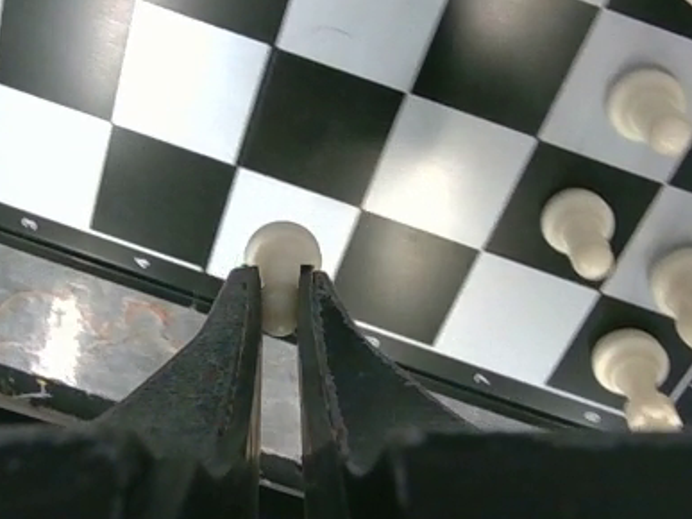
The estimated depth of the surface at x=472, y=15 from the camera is 0.165 m.
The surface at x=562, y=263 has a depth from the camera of 0.194 m.
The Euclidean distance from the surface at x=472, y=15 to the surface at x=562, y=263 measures 0.066 m.
